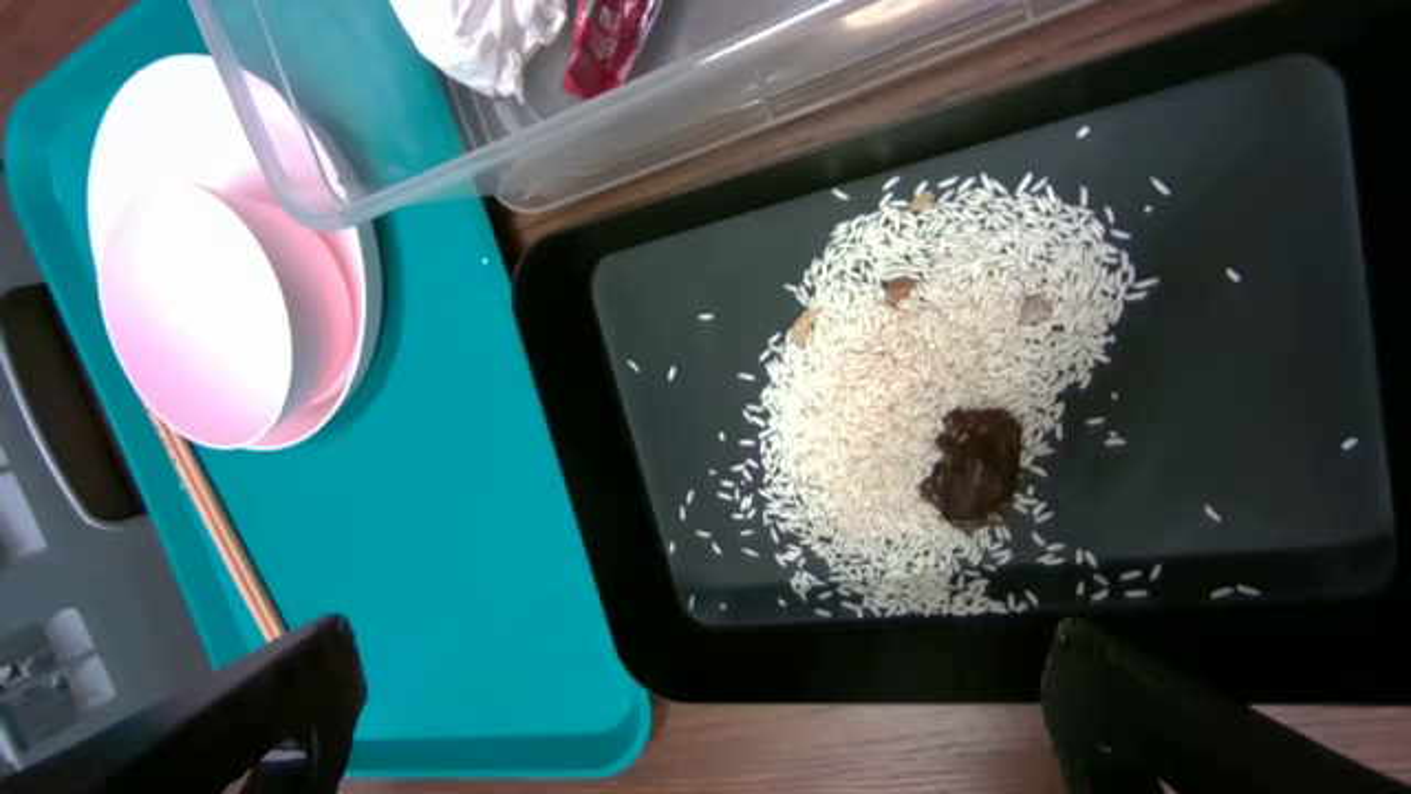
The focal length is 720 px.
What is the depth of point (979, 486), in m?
0.24
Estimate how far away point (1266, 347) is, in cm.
21.8
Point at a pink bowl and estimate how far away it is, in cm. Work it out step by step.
Pixel: (223, 287)
Edge pixels: (150, 192), (292, 413)
Size in pixels = √((292 − 150)² + (413 − 192)²) = 263 px
Physical size ≈ 11.5 cm
Distance = focal length × physical size ÷ size in pixels = 720 × 11.5 ÷ 263 = 31.5 cm
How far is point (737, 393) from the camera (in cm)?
28.5
